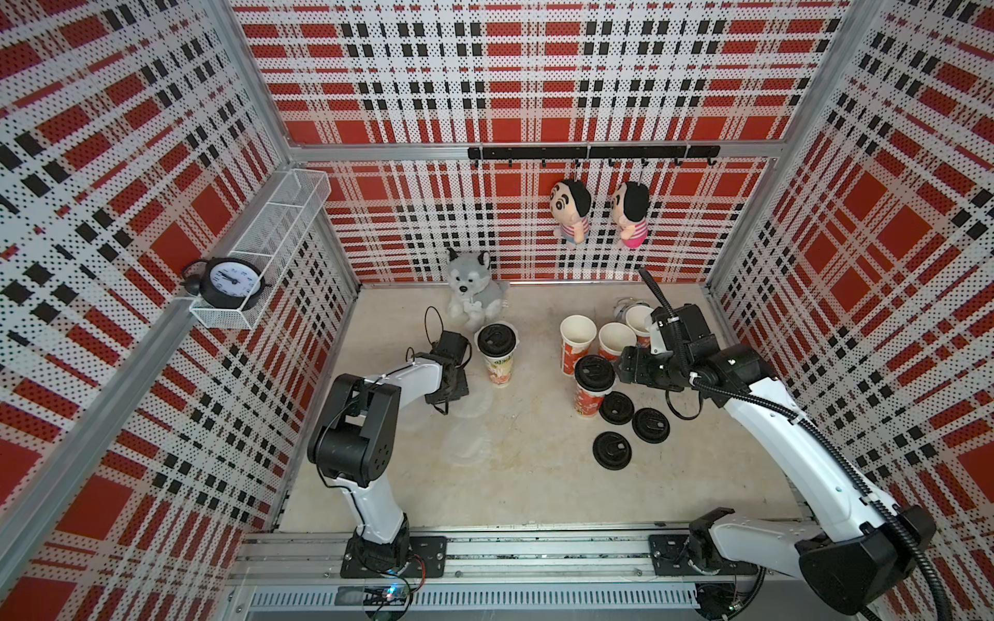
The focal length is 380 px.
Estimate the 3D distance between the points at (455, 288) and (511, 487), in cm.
51.3
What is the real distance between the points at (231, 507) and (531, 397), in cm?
66.2
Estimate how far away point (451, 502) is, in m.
0.821
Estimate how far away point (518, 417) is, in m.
0.940
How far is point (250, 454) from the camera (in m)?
0.796
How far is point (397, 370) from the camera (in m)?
0.599
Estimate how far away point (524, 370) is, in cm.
102.7
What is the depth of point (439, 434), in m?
0.907
